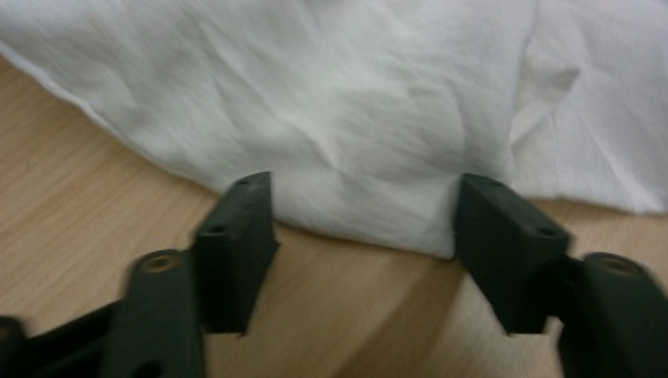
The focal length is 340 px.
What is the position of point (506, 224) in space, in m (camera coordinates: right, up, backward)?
(0.038, -0.008, -0.076)

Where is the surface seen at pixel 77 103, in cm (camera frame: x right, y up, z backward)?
(-8.5, 2.9, -11.3)

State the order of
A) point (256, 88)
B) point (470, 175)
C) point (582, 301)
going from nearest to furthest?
point (582, 301)
point (470, 175)
point (256, 88)

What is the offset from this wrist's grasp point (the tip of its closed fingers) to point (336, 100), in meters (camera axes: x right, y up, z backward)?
(-0.004, 0.023, 0.000)

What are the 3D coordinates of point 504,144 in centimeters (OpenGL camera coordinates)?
(4.7, 1.3, -9.4)

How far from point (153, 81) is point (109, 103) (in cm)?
1.6

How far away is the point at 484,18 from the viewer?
10.5 cm

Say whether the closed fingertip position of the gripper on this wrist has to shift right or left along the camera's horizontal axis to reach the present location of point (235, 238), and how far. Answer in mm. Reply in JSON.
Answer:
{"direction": "left", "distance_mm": 25}

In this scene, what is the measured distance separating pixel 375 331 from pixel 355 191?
2.04 inches

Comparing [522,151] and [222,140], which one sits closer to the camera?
[222,140]

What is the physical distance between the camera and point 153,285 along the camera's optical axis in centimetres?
6.1

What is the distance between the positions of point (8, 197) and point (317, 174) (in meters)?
0.12

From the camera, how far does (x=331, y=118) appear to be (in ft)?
0.35

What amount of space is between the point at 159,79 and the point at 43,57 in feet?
0.14

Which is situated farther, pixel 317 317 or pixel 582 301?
pixel 317 317

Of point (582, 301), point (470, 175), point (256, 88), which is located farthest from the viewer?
point (256, 88)

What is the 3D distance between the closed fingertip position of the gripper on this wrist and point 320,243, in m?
0.03

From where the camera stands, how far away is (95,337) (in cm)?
6.5

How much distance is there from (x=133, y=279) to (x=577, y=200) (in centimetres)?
14.9

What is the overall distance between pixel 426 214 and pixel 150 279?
7.2cm

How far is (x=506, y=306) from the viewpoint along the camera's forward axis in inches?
3.01

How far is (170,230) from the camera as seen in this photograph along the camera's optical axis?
124 mm

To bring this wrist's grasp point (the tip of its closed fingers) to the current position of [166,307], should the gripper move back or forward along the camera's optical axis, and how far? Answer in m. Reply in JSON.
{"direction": "back", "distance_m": 0.051}

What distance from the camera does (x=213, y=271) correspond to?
7.1 centimetres

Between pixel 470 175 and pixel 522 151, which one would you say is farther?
pixel 522 151

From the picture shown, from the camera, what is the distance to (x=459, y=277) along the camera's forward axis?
123mm

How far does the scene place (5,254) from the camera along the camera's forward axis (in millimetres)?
119
